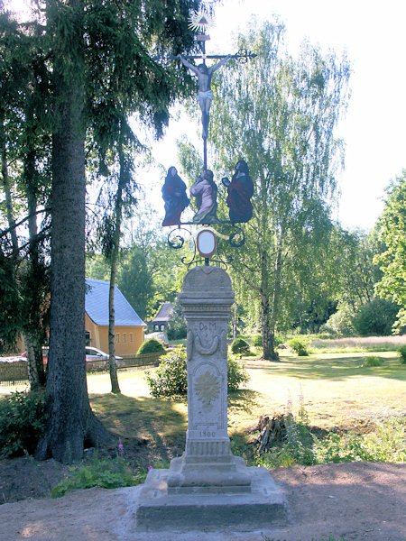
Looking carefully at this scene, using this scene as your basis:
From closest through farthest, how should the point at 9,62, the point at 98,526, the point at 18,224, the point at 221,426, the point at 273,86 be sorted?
1. the point at 98,526
2. the point at 221,426
3. the point at 9,62
4. the point at 18,224
5. the point at 273,86

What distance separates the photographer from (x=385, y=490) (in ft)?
14.5

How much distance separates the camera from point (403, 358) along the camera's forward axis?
19188 mm

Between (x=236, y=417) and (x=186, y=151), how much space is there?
49.3ft

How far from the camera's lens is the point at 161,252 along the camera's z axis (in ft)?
164

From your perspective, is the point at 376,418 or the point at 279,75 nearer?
the point at 376,418

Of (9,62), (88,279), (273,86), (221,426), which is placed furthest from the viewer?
(88,279)

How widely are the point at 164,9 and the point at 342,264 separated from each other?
16.5m

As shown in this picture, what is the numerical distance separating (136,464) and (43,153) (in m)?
6.70

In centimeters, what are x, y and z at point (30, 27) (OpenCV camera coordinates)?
(-297, -418, 742)

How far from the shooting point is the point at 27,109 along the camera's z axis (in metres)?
7.79

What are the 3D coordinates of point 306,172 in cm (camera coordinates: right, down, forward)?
(503, -477, 2103)

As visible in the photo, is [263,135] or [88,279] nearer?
[263,135]

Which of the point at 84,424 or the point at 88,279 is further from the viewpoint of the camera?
the point at 88,279

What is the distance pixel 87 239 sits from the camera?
1036 cm

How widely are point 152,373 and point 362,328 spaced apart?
106 feet

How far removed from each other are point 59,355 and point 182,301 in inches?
160

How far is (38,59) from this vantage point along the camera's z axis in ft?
26.3

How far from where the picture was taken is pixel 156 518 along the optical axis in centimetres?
391

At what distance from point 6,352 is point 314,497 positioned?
6612 mm

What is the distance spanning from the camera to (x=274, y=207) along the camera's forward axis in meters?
20.8

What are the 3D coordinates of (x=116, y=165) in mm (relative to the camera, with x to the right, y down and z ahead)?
(-2110, -2574, 10578)

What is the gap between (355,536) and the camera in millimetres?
3424
